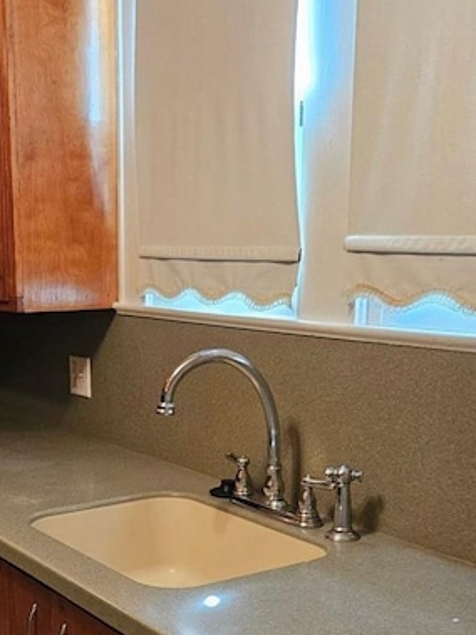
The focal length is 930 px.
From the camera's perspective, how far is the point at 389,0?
178 centimetres

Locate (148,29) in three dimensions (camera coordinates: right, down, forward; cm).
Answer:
(-23, -70, 240)

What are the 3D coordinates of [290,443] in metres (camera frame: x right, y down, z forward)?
(0.11, 0.26, 1.96)

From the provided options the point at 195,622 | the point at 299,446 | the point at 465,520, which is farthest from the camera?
the point at 299,446

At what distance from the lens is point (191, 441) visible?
2239mm

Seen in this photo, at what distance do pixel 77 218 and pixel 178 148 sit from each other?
0.33 meters

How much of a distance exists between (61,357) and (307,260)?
1.02m

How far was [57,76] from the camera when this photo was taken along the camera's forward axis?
2400mm

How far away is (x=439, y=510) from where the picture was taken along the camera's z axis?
1657 mm

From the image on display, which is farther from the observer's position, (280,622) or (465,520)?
(465,520)

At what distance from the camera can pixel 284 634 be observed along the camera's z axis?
129 cm

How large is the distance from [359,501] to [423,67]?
2.57ft

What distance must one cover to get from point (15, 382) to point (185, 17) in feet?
4.26

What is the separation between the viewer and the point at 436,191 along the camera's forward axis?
170 cm

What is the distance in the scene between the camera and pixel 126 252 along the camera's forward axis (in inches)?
98.8

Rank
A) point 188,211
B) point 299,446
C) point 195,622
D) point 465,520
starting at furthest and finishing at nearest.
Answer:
point 188,211 → point 299,446 → point 465,520 → point 195,622

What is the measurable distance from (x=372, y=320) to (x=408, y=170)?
0.95 ft

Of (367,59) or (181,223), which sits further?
(181,223)

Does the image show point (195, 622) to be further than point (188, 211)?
No

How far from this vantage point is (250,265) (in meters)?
2.13

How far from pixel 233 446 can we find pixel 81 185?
2.68 feet

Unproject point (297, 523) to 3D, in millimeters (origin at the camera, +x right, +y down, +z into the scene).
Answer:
(117, 402, 1809)

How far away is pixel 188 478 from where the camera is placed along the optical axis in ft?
7.12
